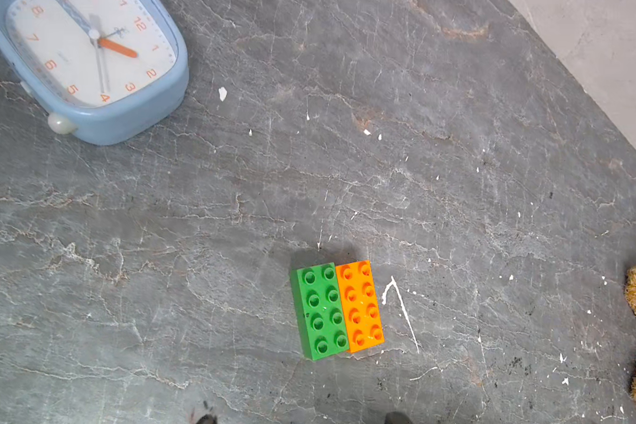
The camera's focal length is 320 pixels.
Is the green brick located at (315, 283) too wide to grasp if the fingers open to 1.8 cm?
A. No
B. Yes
B
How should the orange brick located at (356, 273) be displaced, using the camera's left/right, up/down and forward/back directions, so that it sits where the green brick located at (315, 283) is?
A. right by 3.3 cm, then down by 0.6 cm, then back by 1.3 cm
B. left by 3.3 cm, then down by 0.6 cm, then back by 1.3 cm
B
